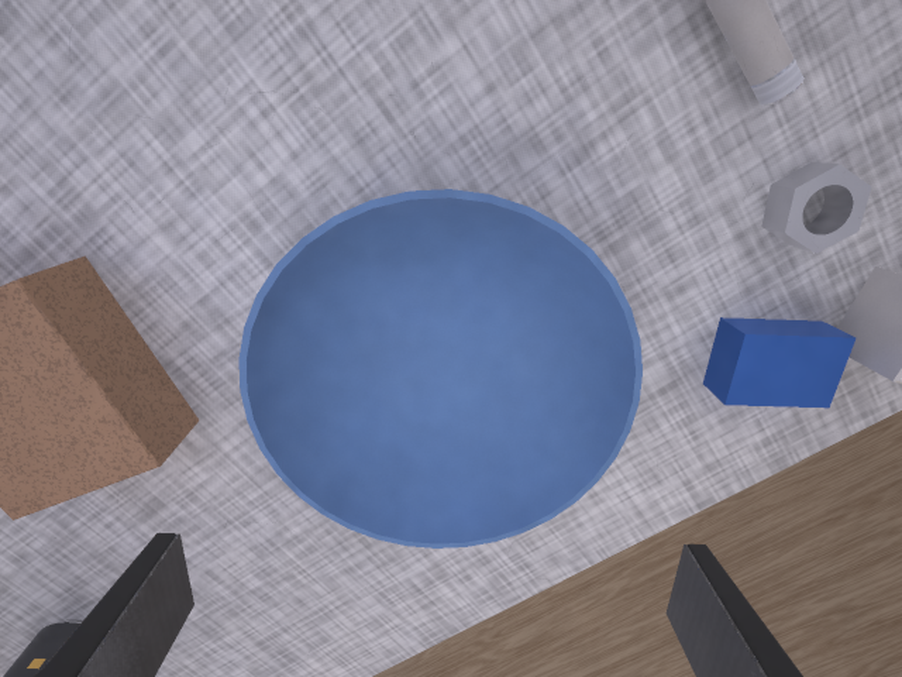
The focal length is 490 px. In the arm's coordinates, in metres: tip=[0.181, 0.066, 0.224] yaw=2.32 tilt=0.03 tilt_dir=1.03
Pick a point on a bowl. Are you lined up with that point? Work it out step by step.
Bowl: pixel (440, 368)
Going straight down, the gripper lands at: (438, 332)
Gap right in the picture ~ 0.002 m
Gap up in the picture ~ -0.020 m
Picture right, in the arm's axes = (cos(yaw), sin(yaw)) = (cos(2.32), sin(2.32)) = (-0.681, 0.732)
Picture up, in the arm's axes = (-sin(yaw), cos(yaw)) = (-0.732, -0.681)
Move = gap right * picture right + gap up * picture up = 0.002 * (-0.681, 0.732) + (-0.020) * (-0.732, -0.681) = (0.013, 0.015) m
New position = tip + move = (0.181, 0.066) + (0.013, 0.015) = (0.194, 0.081) m
Distance to move = sqrt(0.013**2 + 0.015**2) = 0.01985 m
Lined up (within 0.02 m)? 0.01985 < 0.02, so yes
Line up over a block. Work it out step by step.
Block: pixel (777, 363)
Going straight down, the gripper lands at: (438, 332)
Gap right in the picture ~ 0.159 m
Gap up in the picture ~ -0.003 m
Picture right, in the arm's axes = (cos(yaw), sin(yaw)) = (cos(2.32), sin(2.32)) = (-0.681, 0.732)
Picture up, in the arm's axes = (-sin(yaw), cos(yaw)) = (-0.732, -0.681)
Move = gap right * picture right + gap up * picture up = 0.159 * (-0.681, 0.732) + (-0.003) * (-0.732, -0.681) = (-0.106, 0.118) m
New position = tip + move = (0.181, 0.066) + (-0.106, 0.118) = (0.075, 0.184) m
Distance to move = sqrt((-0.106)**2 + 0.118**2) = 0.159 m
Lined up before moving (within 0.02 m)? 0.159 >= 0.02, so no
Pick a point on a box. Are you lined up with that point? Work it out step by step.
Box: pixel (78, 391)
Going straight down, the gripper lands at: (438, 332)
Gap right in the picture ~ -0.152 m
Gap up in the picture ~ -0.017 m
Picture right, in the arm's axes = (cos(yaw), sin(yaw)) = (cos(2.32), sin(2.32)) = (-0.681, 0.732)
Picture up, in the arm's axes = (-sin(yaw), cos(yaw)) = (-0.732, -0.681)
Move = gap right * picture right + gap up * picture up = -0.152 * (-0.681, 0.732) + (-0.017) * (-0.732, -0.681) = (0.116, -0.100) m
New position = tip + move = (0.181, 0.066) + (0.116, -0.100) = (0.297, -0.034) m
Distance to move = sqrt(0.116**2 + (-0.100)**2) = 0.153 m
Lined up (within 0.02 m)? 0.153 >= 0.02, so no
